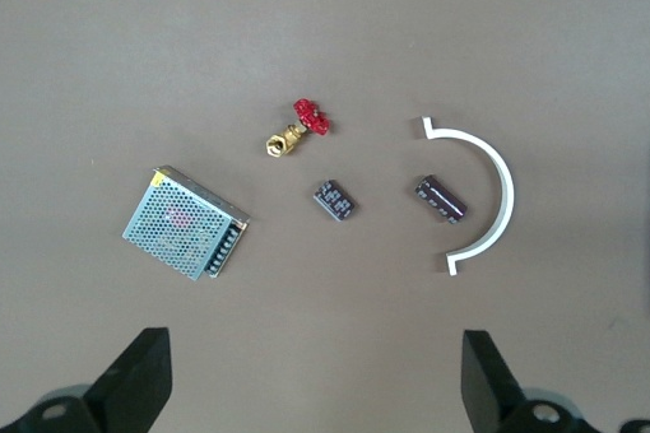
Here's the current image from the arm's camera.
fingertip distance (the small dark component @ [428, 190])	44.7 cm
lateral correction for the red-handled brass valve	Left
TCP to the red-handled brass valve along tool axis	42.0 cm
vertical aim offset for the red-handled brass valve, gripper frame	Up by 8.5 cm
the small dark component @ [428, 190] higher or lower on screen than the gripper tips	Higher
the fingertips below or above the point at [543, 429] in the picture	Above
